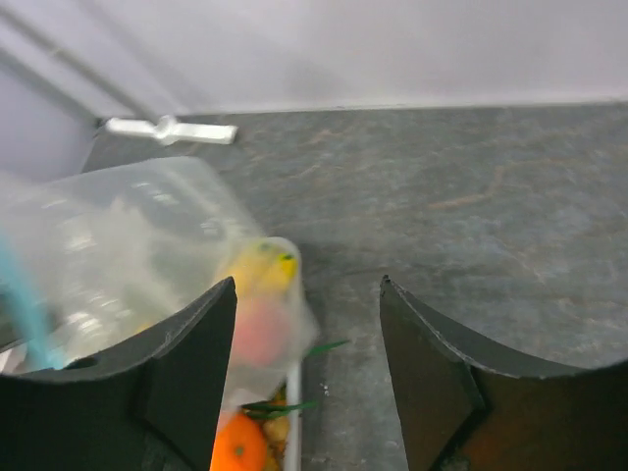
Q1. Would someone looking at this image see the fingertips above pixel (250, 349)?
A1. yes

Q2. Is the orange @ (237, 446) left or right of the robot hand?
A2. left

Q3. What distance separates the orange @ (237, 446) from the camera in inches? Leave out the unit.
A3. 13.0

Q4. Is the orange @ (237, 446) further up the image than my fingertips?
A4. no

